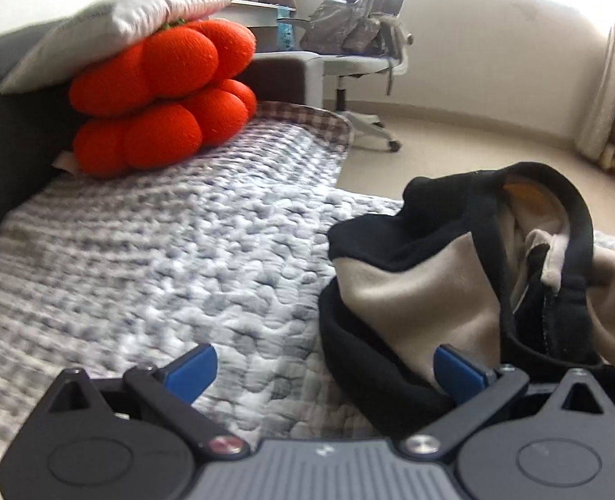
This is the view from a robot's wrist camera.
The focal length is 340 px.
- more distant of the surface at (296, 150) / the surface at (242, 216): the surface at (296, 150)
- Euclidean the surface at (208, 372)–the surface at (299, 143): 57.0 cm
- the surface at (368, 180) depth: 130.8 cm
- farther object (the surface at (450, 245) | the surface at (208, 372)): the surface at (450, 245)
- straight-line distance the surface at (450, 245) to the surface at (368, 180): 117.6 cm
- Distance (the surface at (494, 328), the surface at (242, 216)): 26.4 cm
- depth to the surface at (299, 143): 63.4 cm
